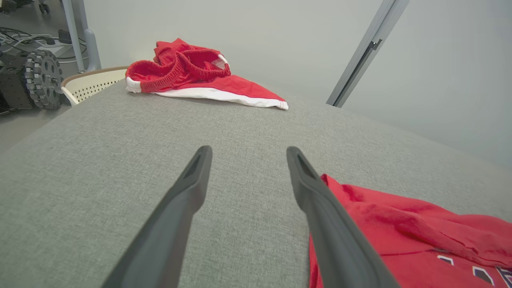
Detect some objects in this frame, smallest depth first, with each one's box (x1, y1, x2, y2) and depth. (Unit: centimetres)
1. red shirt: [310, 174, 512, 288], 19.9 cm
2. white plastic basket: [61, 66, 128, 106], 68.7 cm

